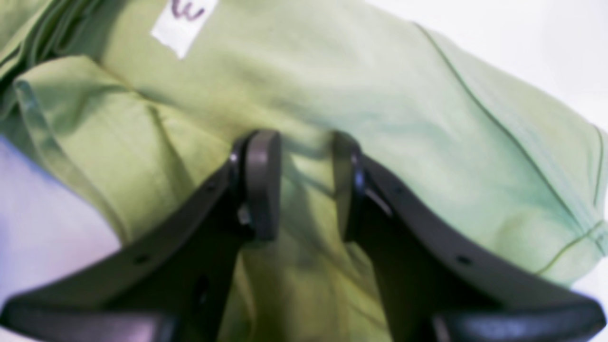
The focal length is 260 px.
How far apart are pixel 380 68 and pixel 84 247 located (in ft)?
0.509

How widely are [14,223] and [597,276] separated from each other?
0.906 ft

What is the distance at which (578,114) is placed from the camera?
0.123m

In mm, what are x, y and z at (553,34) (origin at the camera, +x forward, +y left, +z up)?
(132, -128, 70)

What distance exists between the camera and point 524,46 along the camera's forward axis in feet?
0.428

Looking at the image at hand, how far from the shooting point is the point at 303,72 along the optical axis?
114 millimetres

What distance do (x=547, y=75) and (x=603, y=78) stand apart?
3.0cm

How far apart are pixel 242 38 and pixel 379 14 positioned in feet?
0.226

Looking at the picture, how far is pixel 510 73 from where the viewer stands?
129 mm

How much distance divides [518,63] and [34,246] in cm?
25.3

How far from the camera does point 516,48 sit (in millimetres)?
130

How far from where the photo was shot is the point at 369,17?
126mm

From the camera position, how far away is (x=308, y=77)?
4.45 inches

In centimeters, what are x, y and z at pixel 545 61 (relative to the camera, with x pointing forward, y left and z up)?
(13.0, -12.2, 5.6)

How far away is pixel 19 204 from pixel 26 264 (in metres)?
0.029

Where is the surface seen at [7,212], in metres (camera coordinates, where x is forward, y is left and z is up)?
(0.123, 0.144, -0.020)

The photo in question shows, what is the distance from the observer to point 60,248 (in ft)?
0.397

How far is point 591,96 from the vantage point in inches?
5.03
